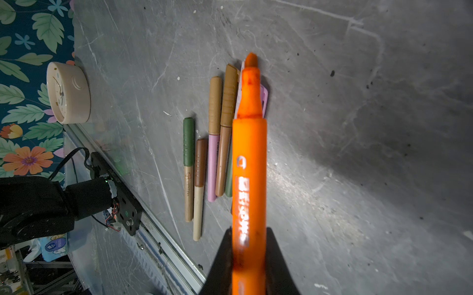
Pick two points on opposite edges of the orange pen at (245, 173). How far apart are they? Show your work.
Actual size ≈ 1.4 cm
Edges: (232, 173), (266, 173)
Size in the image = 266 − 232 = 34 px
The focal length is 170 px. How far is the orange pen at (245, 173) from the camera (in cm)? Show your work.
Distance from the camera = focal length × actual size / size in the image = 170 × 1.4 / 34 = 7.0 cm
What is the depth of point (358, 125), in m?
0.125
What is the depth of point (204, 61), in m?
0.191
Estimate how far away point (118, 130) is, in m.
0.319
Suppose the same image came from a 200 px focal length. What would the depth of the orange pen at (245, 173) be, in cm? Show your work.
Distance from the camera = focal length × actual size / size in the image = 200 × 1.4 / 34 = 8.2 cm
